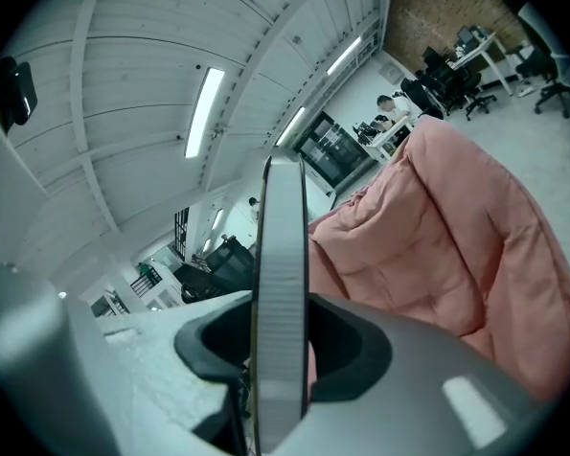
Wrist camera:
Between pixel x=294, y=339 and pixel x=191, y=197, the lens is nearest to pixel x=294, y=339.
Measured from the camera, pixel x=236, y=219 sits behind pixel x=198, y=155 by 2.39 m.
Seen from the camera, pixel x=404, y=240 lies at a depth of 0.31 m.
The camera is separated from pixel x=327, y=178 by 5.24 m.
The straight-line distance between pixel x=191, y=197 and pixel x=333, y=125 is 4.93 m.
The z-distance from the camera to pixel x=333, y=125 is 4.21 m.
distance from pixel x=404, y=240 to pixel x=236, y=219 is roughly 4.90 m
